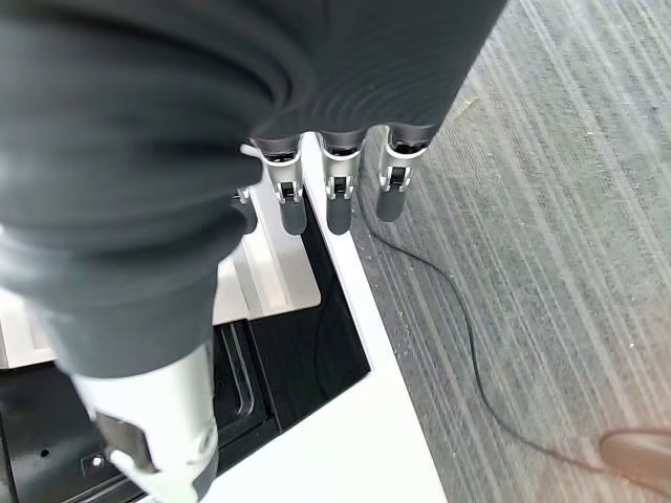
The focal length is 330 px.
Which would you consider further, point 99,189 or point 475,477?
point 475,477

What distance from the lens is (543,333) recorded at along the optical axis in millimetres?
528

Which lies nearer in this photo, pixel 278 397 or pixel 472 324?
pixel 278 397

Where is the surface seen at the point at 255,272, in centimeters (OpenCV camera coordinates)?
(-9.2, 0.7, 47.2)

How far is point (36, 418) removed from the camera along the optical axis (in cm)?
25.8

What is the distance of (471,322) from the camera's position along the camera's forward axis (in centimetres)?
58.3

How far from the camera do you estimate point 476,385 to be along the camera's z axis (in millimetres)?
584

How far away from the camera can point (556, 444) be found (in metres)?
0.526

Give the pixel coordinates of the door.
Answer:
(275, 274)

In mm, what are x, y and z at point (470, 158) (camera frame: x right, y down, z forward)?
(260, -189, 574)

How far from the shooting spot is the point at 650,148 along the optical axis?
45.3 centimetres

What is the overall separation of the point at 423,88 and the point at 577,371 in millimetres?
601

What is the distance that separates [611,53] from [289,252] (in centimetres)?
55.5

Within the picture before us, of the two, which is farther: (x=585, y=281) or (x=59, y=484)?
(x=585, y=281)

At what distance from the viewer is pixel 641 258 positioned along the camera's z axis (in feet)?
1.520

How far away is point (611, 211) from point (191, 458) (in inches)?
23.82

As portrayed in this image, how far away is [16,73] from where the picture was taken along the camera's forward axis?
0.039 m

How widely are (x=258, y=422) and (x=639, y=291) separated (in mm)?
550
